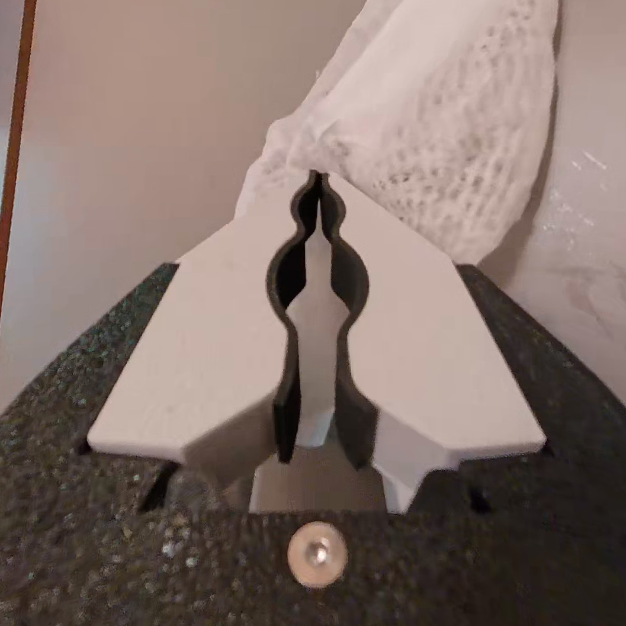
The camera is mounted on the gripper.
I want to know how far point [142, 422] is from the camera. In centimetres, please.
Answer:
7.2cm.
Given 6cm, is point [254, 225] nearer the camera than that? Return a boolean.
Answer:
False
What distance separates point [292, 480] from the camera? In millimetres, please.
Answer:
159mm.
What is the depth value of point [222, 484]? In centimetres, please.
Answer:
7.6cm.
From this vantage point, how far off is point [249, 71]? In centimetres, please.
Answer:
17.3cm.
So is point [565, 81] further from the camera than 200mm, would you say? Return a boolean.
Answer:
False
